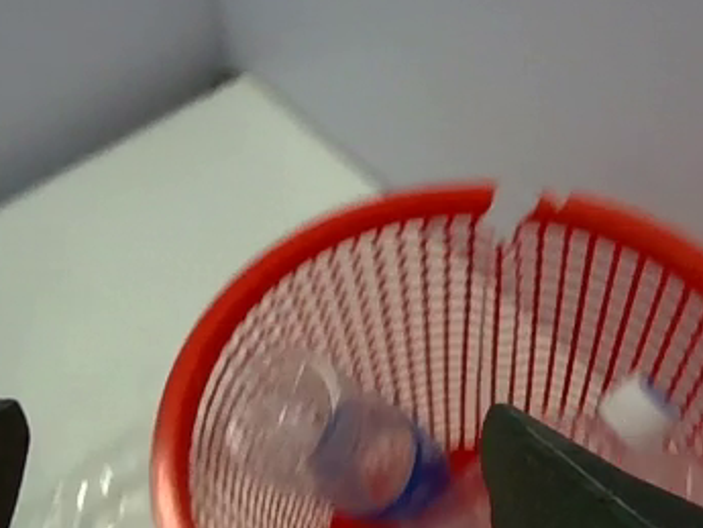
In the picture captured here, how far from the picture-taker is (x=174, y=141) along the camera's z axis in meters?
0.783

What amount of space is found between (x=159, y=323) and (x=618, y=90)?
386 millimetres

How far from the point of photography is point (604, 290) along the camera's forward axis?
0.375m

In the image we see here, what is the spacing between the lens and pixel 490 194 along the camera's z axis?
376mm

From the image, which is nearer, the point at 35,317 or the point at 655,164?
the point at 655,164

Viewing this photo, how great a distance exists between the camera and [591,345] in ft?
1.296

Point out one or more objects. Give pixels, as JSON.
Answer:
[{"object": "blue label", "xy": [384, 461]}]

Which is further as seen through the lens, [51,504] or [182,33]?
[182,33]

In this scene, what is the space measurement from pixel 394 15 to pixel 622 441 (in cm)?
32.8

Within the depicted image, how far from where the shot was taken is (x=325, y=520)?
0.466 metres

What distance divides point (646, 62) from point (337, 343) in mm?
199

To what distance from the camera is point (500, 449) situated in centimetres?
13.8

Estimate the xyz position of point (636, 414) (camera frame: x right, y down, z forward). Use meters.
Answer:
(0.122, 0.066, 0.352)

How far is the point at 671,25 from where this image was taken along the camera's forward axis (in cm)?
36.7

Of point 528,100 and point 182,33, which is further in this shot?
point 182,33

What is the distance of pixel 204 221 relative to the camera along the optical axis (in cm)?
70.6

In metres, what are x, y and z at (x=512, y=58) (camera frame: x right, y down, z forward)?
(0.090, -0.116, 0.472)

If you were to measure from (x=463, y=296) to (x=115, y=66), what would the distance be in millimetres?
528
